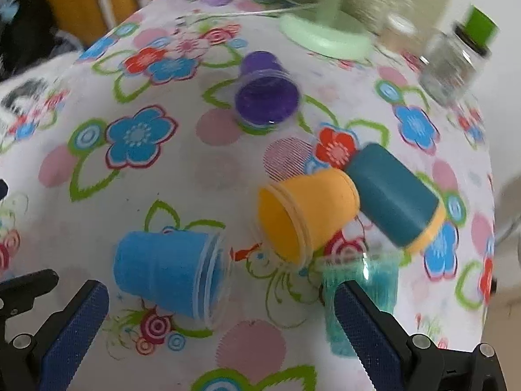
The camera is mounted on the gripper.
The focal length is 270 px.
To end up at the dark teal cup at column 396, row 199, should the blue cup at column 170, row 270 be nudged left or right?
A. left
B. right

B

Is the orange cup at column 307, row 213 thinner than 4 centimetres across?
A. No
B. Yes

A

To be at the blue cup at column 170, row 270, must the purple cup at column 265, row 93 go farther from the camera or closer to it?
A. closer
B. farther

A

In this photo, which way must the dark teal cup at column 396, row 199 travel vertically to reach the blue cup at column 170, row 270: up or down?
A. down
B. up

A

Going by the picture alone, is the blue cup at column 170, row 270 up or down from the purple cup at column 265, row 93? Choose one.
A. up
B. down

B

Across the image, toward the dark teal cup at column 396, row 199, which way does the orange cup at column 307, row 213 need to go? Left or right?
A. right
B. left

A

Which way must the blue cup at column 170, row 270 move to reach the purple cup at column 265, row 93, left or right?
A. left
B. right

B

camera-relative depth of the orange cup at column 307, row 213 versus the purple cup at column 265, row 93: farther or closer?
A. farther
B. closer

B

